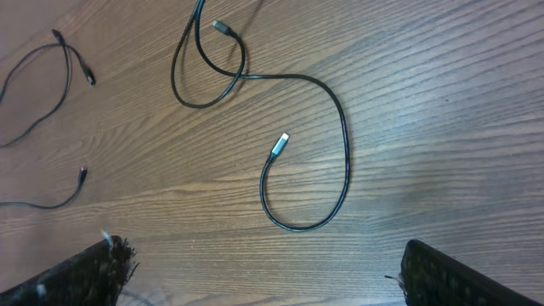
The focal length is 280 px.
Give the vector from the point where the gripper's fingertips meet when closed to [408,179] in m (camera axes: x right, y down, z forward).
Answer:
(0.145, -0.006, 0.192)

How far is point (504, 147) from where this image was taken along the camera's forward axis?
252mm

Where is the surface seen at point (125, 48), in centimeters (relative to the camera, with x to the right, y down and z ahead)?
(-24.6, -17.7, 46.7)

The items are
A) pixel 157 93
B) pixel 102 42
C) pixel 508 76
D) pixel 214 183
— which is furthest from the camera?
pixel 102 42

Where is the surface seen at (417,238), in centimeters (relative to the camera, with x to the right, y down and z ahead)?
(15.4, 9.0, 28.5)

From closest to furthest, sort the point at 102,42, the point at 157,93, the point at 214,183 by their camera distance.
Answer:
the point at 214,183, the point at 157,93, the point at 102,42

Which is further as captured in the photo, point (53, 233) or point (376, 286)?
point (53, 233)

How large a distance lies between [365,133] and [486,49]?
133 mm

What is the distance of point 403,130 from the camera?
0.288 metres

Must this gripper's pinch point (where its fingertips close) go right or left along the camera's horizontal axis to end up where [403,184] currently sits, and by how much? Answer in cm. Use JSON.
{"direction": "right", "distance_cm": 14.1}

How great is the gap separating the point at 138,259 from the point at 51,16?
519 millimetres

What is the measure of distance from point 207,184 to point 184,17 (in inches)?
9.90

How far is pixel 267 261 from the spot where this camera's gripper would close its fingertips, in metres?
0.287

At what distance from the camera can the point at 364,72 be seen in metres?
0.303

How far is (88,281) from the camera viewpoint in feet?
0.236

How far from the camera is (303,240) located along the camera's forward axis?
33.9cm

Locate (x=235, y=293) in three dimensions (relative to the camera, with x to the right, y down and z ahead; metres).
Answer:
(-0.048, 0.198, 0.384)

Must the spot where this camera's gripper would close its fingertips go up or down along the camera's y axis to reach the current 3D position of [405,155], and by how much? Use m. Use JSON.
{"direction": "up", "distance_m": 0.031}

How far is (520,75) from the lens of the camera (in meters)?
0.246

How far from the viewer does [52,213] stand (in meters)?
0.575

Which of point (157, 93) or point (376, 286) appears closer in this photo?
point (376, 286)

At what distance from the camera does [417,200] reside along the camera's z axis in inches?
11.19

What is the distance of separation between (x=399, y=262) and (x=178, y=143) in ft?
1.092

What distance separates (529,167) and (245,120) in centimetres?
29.8

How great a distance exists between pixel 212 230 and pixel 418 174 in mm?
276

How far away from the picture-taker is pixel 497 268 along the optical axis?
257mm

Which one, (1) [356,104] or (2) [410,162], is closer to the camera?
(2) [410,162]
